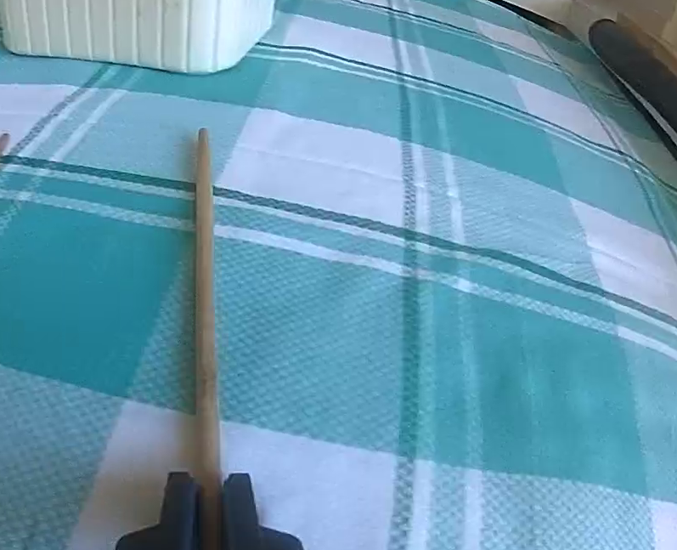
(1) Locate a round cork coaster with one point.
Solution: I can't see the round cork coaster here.
